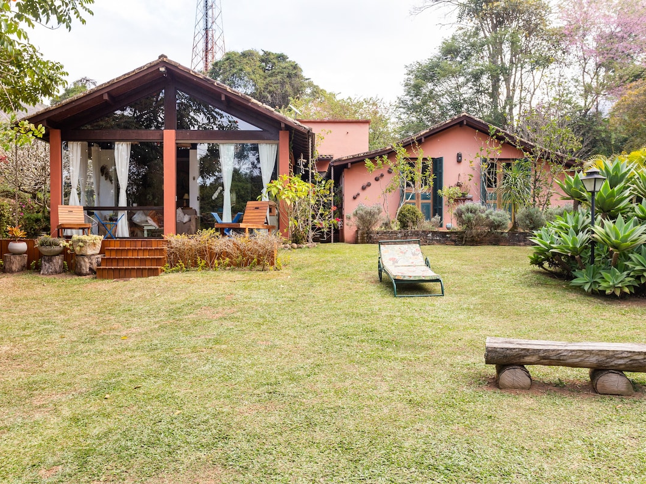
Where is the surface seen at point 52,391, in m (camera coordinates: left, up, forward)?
(2.06, -1.14, 3.33)

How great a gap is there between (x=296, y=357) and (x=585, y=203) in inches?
243

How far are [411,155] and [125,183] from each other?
9.61m

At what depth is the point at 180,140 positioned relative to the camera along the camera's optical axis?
10573 mm

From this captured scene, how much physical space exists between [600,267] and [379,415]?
5478 mm

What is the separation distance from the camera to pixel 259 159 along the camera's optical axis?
36.7 ft

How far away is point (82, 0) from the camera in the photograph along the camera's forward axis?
6.29 m

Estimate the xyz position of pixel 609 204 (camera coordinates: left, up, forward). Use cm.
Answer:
(-454, 59, 693)

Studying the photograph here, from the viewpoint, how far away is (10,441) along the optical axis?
2.61 meters

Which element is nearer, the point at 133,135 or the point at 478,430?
the point at 478,430

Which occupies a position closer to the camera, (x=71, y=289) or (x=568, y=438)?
(x=568, y=438)

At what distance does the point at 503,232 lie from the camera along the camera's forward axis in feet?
43.4

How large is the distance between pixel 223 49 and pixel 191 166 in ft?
96.5

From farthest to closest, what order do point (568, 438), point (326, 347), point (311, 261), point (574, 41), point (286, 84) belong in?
point (286, 84), point (574, 41), point (311, 261), point (326, 347), point (568, 438)

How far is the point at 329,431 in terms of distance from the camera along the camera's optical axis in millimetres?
2697

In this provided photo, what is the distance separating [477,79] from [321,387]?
26436mm

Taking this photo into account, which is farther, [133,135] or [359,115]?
[359,115]

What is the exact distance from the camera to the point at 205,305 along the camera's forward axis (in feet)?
19.9

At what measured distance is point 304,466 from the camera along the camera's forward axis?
234 cm

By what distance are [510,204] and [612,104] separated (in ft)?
40.0

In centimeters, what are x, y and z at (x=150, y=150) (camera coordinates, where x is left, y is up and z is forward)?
(448, 236, 1131)

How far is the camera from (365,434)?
2.66 metres

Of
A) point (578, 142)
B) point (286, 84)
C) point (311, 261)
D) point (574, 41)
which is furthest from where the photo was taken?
point (286, 84)
